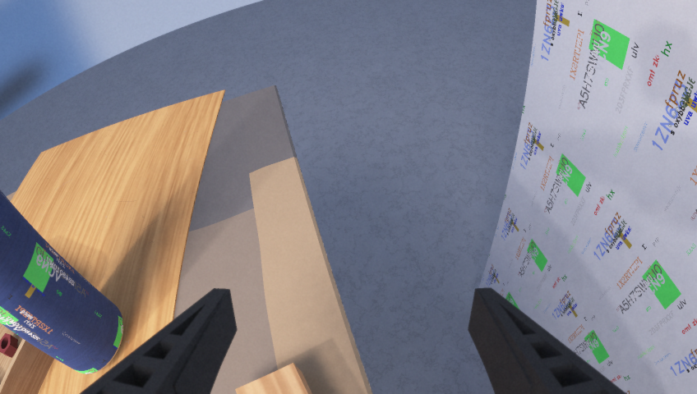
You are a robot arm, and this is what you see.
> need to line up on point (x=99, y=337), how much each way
left by 14.1 centimeters, down by 5.8 centimeters
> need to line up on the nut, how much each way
left by 25.2 centimeters, down by 8.9 centimeters
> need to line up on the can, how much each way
left by 14.6 centimeters, down by 2.3 centimeters
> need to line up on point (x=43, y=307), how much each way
left by 14.8 centimeters, down by 2.4 centimeters
